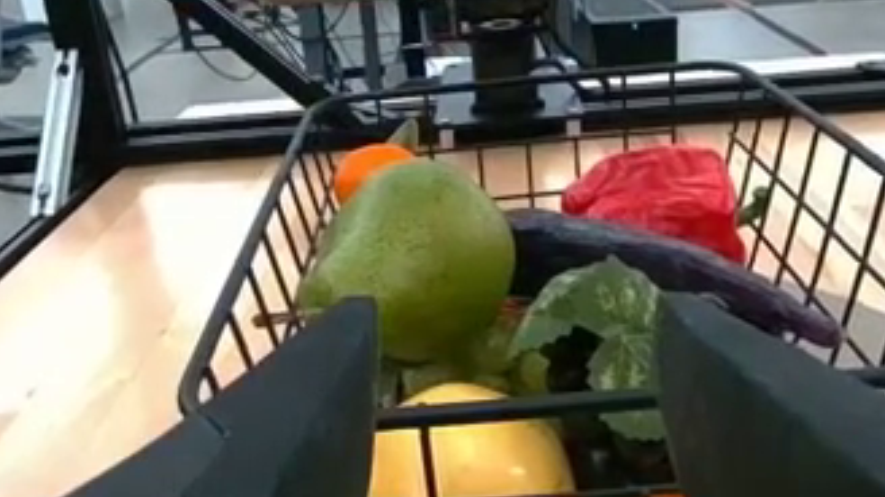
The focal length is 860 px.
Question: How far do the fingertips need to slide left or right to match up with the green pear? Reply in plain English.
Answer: Close to 26 millimeters left.

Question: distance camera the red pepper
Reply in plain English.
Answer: Maybe 375 millimeters.

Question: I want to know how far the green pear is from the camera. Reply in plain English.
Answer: Roughly 307 millimeters.

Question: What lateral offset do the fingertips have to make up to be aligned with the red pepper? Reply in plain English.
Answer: About 80 millimeters right.

